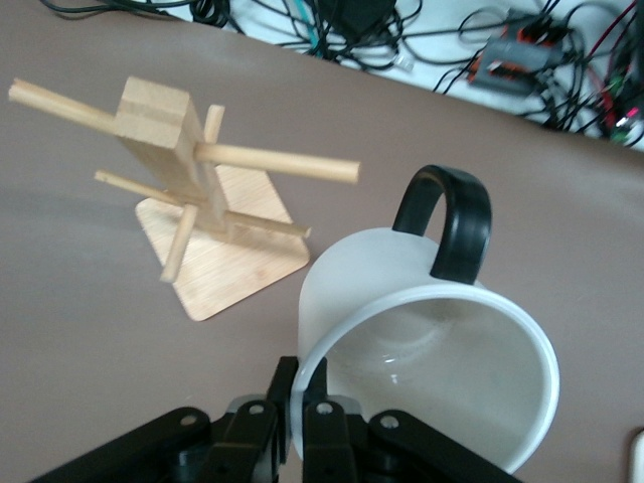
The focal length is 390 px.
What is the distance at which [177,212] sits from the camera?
471 millimetres

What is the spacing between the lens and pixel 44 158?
46.2 centimetres

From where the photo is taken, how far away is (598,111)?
599 millimetres

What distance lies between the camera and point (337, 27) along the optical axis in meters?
0.535

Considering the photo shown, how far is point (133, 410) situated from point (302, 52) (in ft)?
1.643

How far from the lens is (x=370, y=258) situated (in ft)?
0.514

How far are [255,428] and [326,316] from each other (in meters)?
0.044

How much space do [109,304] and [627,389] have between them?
70.5 centimetres

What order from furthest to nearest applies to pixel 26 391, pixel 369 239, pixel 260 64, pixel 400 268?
pixel 260 64 > pixel 26 391 > pixel 369 239 > pixel 400 268

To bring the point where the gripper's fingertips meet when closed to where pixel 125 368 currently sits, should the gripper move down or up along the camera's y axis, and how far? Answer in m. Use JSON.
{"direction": "down", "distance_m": 0.080}

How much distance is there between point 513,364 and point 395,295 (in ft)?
0.237

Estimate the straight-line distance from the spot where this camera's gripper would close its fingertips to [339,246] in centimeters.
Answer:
6.8

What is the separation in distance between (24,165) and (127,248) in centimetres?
15.4

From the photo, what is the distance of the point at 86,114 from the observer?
6.37 inches

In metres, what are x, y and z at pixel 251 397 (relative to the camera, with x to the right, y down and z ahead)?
(-0.024, 0.050, 0.127)

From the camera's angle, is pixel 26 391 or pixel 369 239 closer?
pixel 369 239

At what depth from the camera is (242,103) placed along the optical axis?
0.510 m

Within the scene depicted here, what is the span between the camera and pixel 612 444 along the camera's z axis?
53.8 centimetres

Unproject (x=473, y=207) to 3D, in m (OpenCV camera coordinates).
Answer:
(0.047, -0.012, 0.123)

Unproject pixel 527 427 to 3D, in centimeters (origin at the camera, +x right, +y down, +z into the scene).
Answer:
(7.8, 7.0, 15.0)

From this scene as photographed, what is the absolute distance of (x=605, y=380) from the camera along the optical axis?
54.8 centimetres

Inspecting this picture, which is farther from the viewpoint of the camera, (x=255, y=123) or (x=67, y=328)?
(x=255, y=123)

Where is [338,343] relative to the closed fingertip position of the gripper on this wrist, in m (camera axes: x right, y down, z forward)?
(0.018, -0.008, 0.054)

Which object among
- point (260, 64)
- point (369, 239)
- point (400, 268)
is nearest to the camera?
point (400, 268)

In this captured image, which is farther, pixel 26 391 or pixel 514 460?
pixel 26 391

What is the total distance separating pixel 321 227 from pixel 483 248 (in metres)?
0.389

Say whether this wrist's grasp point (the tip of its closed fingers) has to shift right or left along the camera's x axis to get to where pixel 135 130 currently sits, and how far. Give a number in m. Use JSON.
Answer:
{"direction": "left", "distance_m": 0.064}
